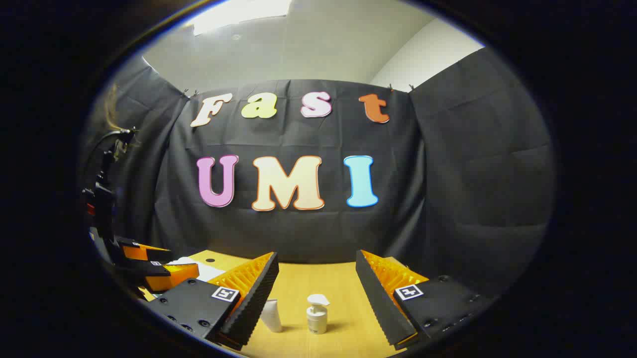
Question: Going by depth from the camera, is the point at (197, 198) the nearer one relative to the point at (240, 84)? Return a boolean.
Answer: true

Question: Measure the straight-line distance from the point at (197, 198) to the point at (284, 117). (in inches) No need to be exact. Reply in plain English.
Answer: ~30 in

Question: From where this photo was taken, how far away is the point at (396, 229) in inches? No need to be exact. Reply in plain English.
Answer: Maybe 32 in.

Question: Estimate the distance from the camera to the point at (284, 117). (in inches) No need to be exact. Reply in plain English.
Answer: Somewhere near 34 in.

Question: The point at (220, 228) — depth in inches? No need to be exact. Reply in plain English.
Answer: It's roughly 29 in from the lens.

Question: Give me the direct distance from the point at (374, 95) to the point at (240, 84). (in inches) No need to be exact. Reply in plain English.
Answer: Roughly 40 in.

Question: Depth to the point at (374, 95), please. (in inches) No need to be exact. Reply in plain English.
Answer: 38 in.

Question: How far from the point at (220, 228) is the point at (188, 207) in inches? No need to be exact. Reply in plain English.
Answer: Just about 11 in.

